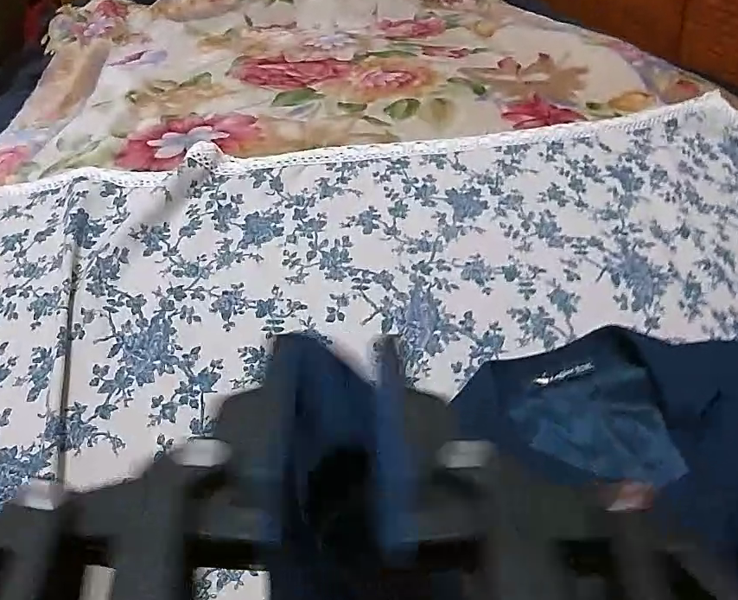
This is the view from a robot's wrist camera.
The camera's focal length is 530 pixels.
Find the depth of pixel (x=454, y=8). Pixel (x=454, y=8) sits about 1201 millimeters away.
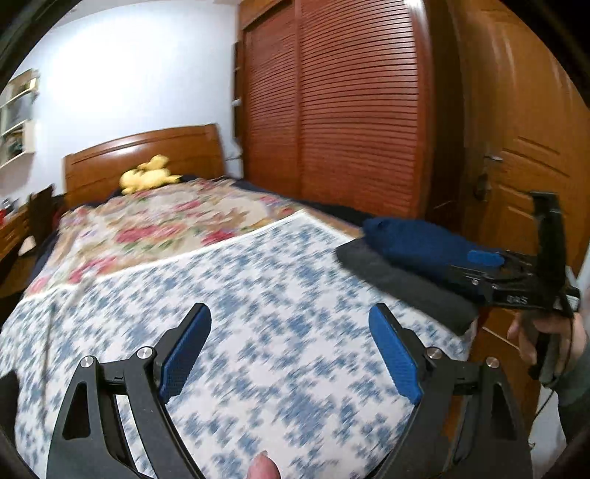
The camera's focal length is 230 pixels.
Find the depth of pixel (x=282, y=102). Pixel (x=282, y=102) sits about 1099 millimeters away.
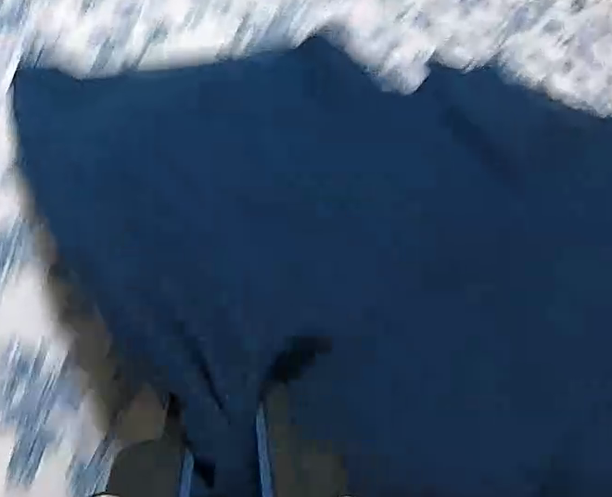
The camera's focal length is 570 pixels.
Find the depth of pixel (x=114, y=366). Pixel (x=114, y=366) sits about 194 millimeters away.
